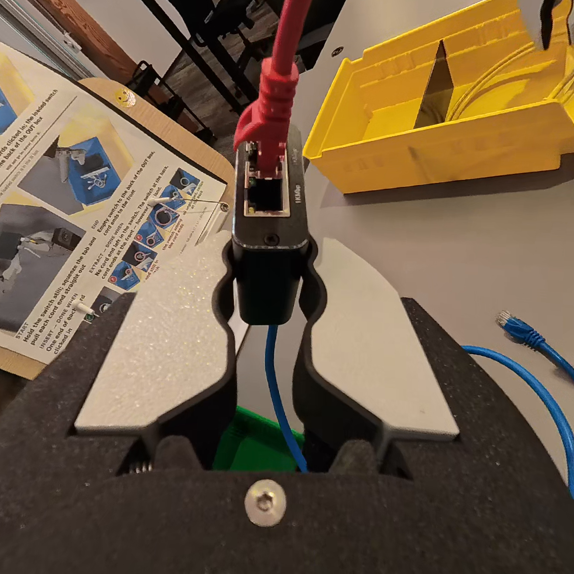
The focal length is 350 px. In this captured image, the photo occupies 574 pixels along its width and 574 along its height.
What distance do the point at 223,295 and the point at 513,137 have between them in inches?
15.08

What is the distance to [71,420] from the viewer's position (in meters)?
0.064

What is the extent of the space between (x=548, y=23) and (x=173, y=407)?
1.498 ft

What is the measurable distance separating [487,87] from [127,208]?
0.509m

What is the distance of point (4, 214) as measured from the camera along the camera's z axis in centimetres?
33.7

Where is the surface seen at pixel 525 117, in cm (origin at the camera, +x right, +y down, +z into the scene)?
(22.0, -15.9, 32.5)

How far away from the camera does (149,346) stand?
3.07 inches

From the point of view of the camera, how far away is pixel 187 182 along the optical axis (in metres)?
0.441

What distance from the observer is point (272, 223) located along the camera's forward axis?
10.2 centimetres

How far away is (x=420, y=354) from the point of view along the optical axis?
8.1cm

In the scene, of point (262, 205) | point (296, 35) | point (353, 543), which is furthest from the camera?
point (262, 205)

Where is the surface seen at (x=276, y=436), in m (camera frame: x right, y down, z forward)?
(-0.014, 0.161, 0.402)

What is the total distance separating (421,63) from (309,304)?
0.557m

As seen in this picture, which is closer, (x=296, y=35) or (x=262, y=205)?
(x=296, y=35)

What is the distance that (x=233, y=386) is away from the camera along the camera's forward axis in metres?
0.077

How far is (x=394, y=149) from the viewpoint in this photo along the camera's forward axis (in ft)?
1.360

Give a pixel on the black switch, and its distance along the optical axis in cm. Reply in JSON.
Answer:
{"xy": [268, 245], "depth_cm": 9.9}
